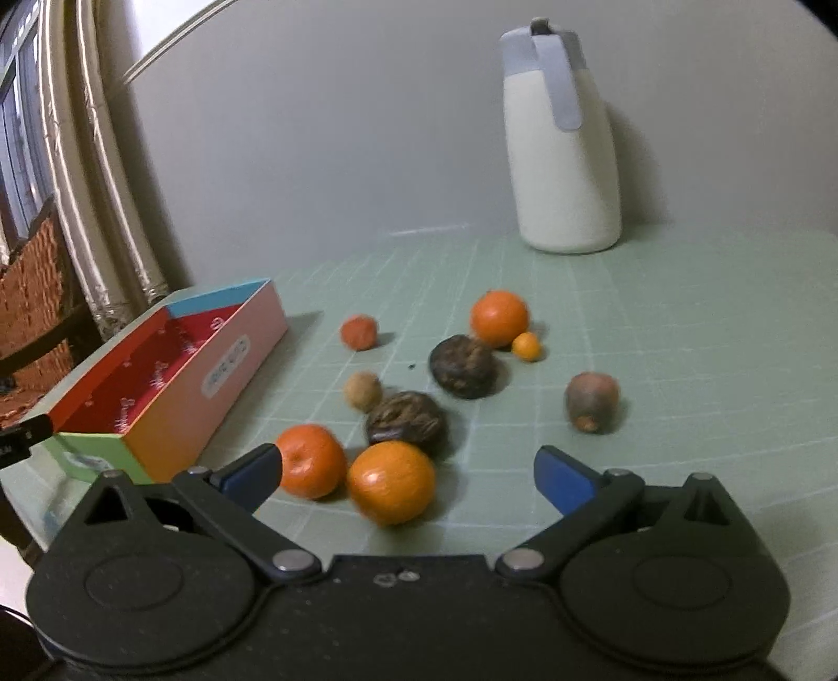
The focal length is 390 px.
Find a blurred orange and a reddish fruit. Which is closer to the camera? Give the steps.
Blurred orange: at (392, 482), depth ≈ 16.1 cm
Reddish fruit: at (359, 331), depth ≈ 31.5 cm
Depths: 16.1 < 31.5
Closer: blurred orange
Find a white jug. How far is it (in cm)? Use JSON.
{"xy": [563, 147], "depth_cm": 33.9}
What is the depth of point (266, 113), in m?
0.537
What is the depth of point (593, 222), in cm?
38.0
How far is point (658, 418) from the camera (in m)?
0.185
